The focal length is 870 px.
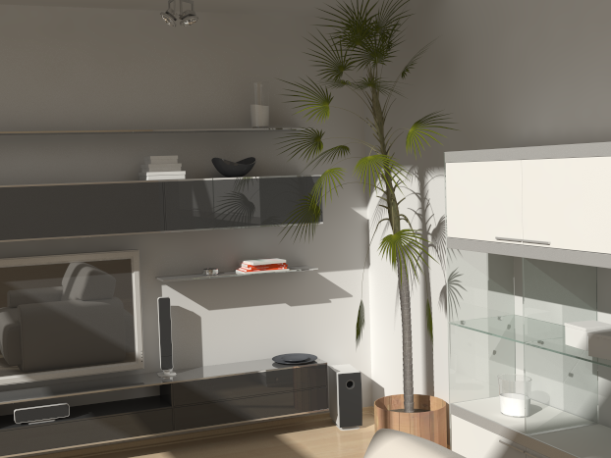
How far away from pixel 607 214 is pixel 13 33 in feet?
11.4

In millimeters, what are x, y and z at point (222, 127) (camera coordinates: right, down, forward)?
(-529, -644, 5528)

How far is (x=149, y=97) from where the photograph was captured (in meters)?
5.33

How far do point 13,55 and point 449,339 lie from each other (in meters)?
2.94

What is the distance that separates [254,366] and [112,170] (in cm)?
151

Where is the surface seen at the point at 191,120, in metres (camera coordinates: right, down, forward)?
(-0.72, -0.68, 5.44)

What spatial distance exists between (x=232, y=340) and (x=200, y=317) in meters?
0.27

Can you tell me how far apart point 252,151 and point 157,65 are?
813 mm

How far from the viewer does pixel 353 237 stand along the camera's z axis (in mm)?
5932

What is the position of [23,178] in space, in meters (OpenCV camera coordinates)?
(-1.65, -0.29, 5.06)

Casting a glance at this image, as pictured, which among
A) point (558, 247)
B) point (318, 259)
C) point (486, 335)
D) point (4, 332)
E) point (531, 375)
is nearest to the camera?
point (558, 247)

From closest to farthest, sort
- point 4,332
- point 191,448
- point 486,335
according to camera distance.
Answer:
point 486,335 < point 4,332 < point 191,448

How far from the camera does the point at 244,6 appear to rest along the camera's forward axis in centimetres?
530

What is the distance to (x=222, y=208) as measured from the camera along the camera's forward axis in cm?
524

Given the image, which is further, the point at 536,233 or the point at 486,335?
the point at 486,335

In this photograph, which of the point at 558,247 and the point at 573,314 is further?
the point at 573,314

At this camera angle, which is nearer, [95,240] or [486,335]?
[486,335]

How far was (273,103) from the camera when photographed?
566 cm

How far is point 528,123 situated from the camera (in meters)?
4.32

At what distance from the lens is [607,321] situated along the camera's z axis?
3.89 m

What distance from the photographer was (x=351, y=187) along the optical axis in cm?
591

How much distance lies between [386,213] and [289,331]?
3.33 ft

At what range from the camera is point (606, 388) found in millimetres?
3926
